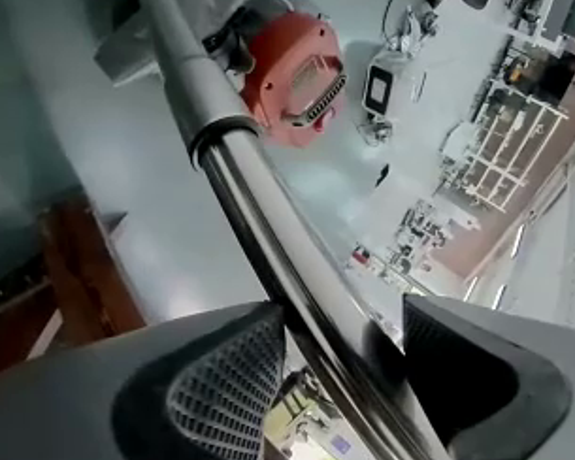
Which of these two is further from the camera: the spot at <117, 53>, the spot at <296, 132>? It's the spot at <296, 132>.
Tell me the distance between the camera and the spot at <183, 249>. Around 115 centimetres.
Okay, the spot at <104, 134> versus the spot at <361, 38>: which one's closer to the camera? The spot at <104, 134>.
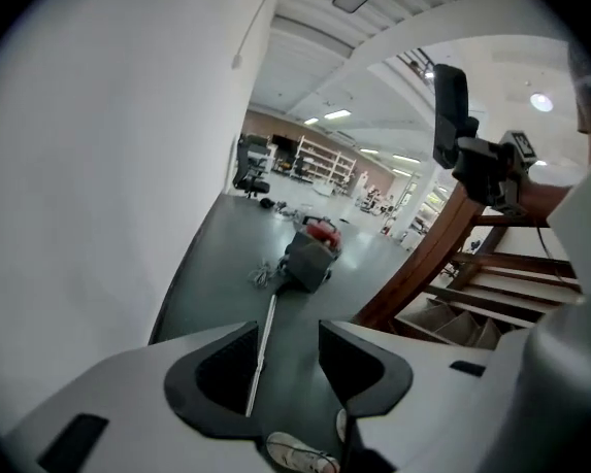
Which of these two is further from the camera: the spot at <292, 213>, the spot at <401, 131>? It's the spot at <401, 131>.
Tell me the distance between the camera and the spot at <295, 246>. Around 94 centimetres.
Okay, the spot at <163, 157> versus the spot at <205, 263>: which one's closer to the camera? The spot at <163, 157>.
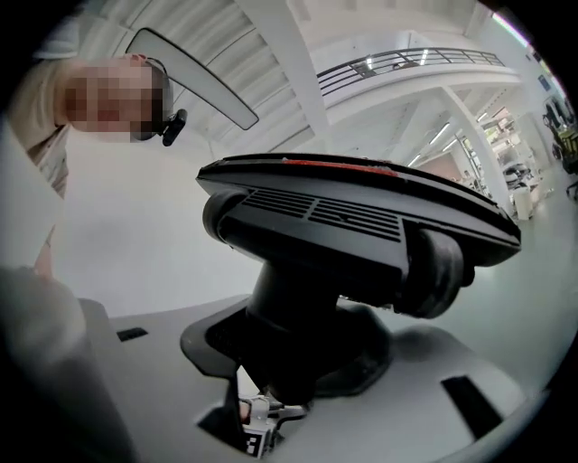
Which of these two is further from the camera: the spot at <231, 145>, the spot at <398, 132>? It's the spot at <398, 132>.
Tell me the distance between the camera and the spot at <378, 129>. Around 224 centimetres.
Okay, the spot at <276, 151> versus the spot at <321, 127>: which one's closer to the camera? The spot at <321, 127>.
